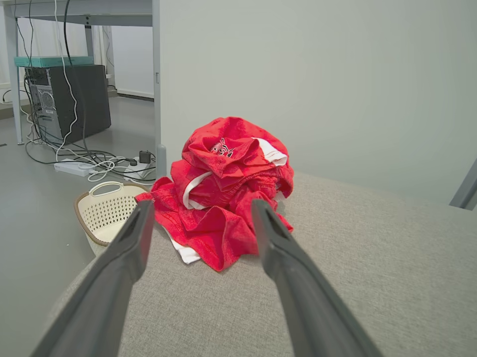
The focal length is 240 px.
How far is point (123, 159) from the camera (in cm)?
130.9
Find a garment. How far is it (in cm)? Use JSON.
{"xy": [231, 171], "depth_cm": 26.4}
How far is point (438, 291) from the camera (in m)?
0.245
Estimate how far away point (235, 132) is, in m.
0.362
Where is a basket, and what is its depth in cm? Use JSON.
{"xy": [103, 209], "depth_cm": 84.2}
